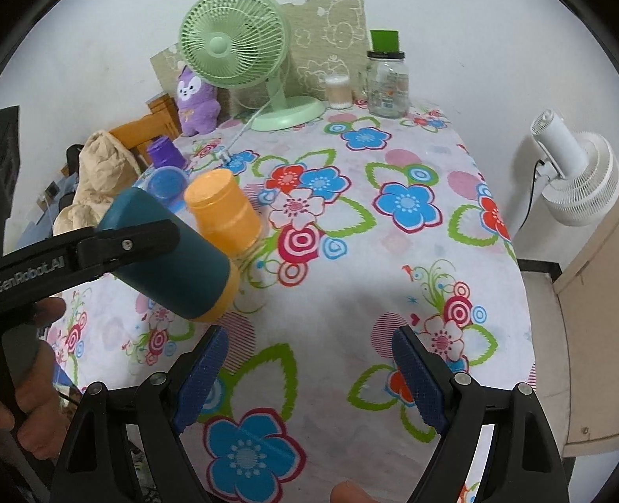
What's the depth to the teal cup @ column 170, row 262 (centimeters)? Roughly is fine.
approximately 13cm

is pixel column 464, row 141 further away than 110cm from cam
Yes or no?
no

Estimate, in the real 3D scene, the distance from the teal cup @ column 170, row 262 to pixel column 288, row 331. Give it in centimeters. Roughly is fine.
approximately 11cm

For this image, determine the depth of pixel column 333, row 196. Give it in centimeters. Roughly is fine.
approximately 29cm

